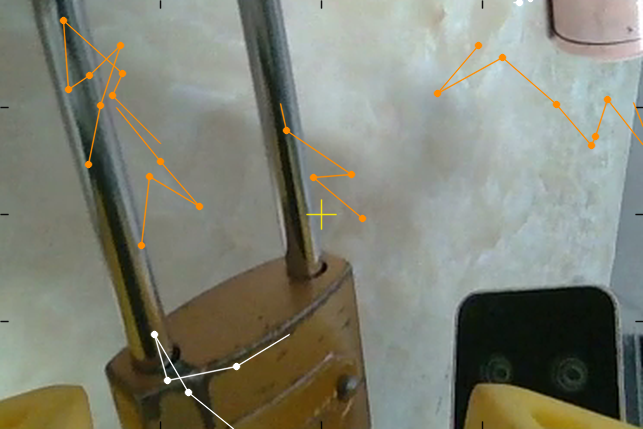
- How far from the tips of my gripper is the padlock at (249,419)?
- ~2 centimetres
